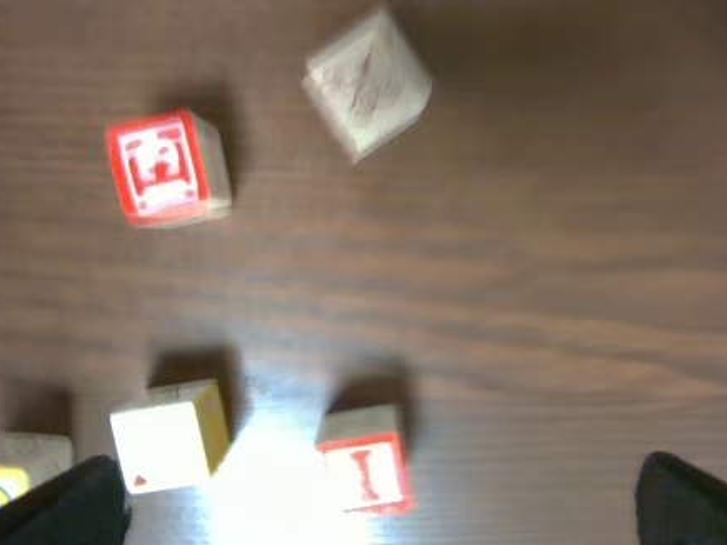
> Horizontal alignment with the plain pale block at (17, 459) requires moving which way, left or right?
left
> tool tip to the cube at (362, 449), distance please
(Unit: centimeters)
9.5 cm
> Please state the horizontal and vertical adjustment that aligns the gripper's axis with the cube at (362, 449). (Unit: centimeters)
left by 0.4 cm, down by 5.5 cm
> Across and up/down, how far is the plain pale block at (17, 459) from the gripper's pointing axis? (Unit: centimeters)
left by 13.2 cm, down by 6.5 cm
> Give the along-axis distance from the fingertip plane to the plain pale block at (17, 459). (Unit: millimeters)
83 mm
